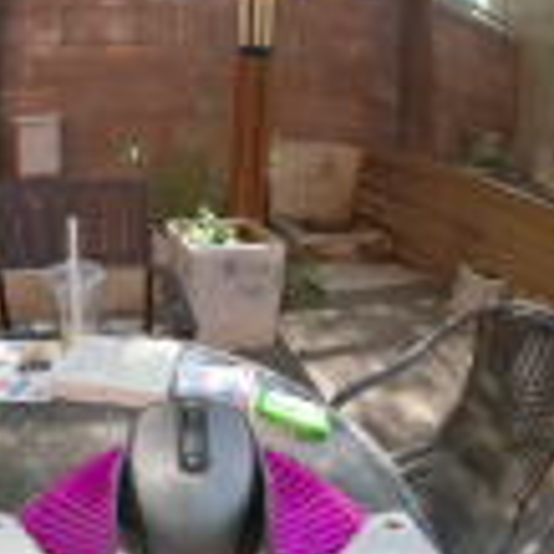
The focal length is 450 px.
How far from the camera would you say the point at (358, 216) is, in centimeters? 388.9cm.
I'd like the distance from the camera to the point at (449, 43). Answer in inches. Maybe 156.0in.
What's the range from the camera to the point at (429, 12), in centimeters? It's about 300.0cm away.
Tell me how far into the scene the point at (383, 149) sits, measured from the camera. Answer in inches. Looks like 137.1in.
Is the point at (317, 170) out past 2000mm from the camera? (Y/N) Y
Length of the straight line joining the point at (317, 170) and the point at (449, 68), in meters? The distance is about 2.057m.
